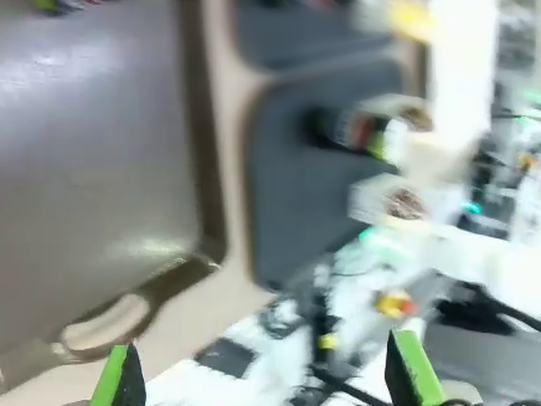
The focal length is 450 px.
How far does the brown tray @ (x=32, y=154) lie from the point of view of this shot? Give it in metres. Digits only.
0.299

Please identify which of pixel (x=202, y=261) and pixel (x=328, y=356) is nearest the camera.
pixel (x=202, y=261)

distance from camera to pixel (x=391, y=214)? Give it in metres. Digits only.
0.628

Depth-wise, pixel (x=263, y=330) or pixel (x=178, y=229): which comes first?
pixel (x=178, y=229)

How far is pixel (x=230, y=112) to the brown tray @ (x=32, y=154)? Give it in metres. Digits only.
0.198

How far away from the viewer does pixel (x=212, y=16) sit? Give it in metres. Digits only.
0.386

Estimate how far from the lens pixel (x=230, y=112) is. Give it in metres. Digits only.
0.434

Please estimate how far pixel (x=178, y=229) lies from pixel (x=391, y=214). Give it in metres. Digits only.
0.332

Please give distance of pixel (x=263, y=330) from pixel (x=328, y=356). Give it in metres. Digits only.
0.255

